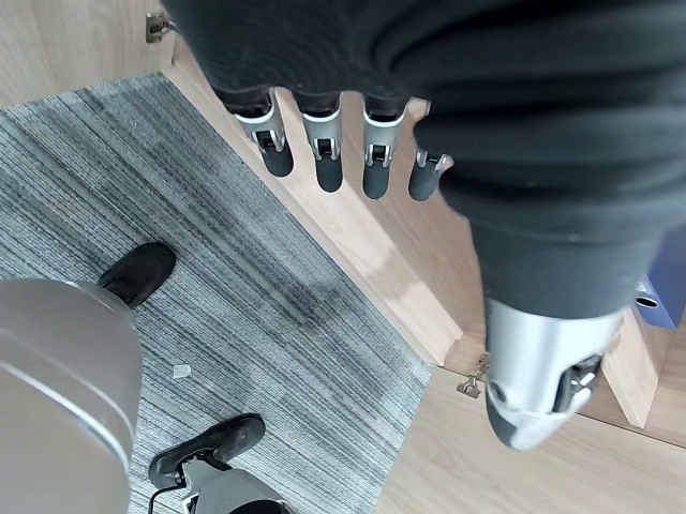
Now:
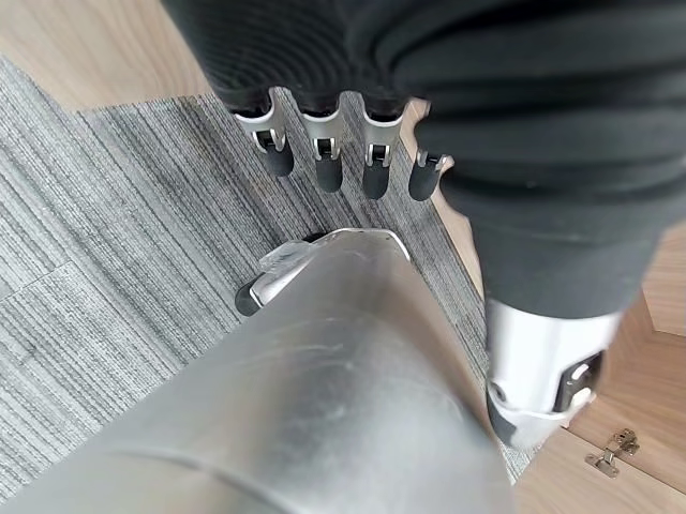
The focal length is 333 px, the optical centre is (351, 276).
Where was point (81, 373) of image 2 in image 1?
out of view
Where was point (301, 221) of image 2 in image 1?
[120, 233]
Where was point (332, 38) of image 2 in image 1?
on the gripper
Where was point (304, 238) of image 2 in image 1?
[132, 250]
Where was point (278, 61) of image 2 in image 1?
on the gripper
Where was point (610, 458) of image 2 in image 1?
[474, 382]
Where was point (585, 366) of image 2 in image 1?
on the gripper
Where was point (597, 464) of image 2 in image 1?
[465, 390]
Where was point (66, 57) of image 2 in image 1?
out of view
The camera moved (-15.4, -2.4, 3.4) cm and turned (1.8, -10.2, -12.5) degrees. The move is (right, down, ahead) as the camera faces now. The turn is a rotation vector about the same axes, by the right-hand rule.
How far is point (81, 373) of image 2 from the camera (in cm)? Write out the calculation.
Match in image 1: out of view, so can't triangulate
Depth: about 44.3 cm
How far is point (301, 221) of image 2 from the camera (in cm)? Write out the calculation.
Match in image 1: (120, 233)
Lens distortion: small
Corrected for the turn = (120, 233) rotated by (-1.8, 10.2, 12.5) degrees = (211, 209)
Parallax in x = 211 - 301 = -90 px
Pixels from centre = 211 - 351 = -140 px
Depth = (focal length * move right - pixels from centre * move ahead) / parallax = (333 * (-15.4) - (-140) * 3.4) / (-90) = (-5128.2 - (-476)) / (-90) = -4652.2 / (-90) = 51.7 cm
